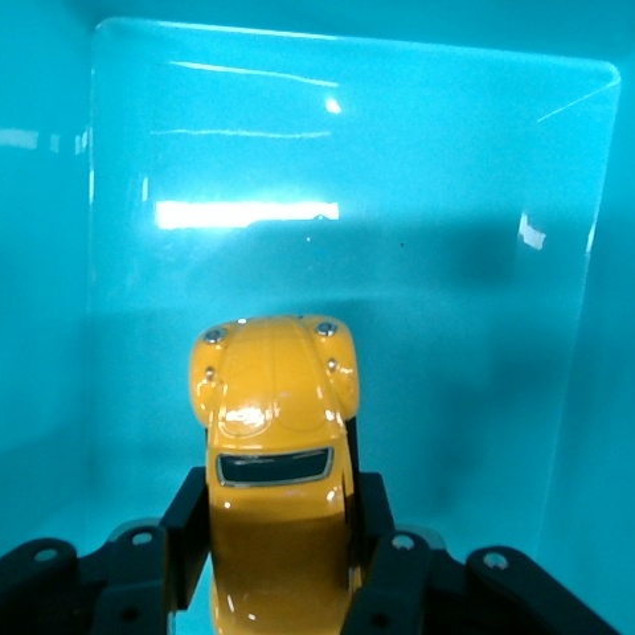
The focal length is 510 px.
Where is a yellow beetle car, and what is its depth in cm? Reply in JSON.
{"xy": [274, 380], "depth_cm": 13.3}
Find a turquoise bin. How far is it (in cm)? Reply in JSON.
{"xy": [494, 184], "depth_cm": 22.0}
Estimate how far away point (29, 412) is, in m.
0.194
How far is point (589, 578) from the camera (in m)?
0.214
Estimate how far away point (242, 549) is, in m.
0.126
